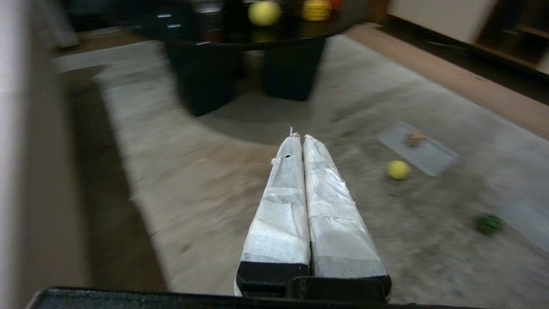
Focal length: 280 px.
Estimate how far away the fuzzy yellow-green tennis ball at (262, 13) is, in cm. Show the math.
Actual size ~ 9.1 cm
Opposite edges: (248, 13), (280, 13)
Size in pixels = 280 - 248 = 32 px
Distance = focal length * actual size / size in pixels = 280 * 9.1 / 32 = 79.6 cm
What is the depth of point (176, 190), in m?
0.93
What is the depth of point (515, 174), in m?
1.02
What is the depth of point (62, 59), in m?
1.56
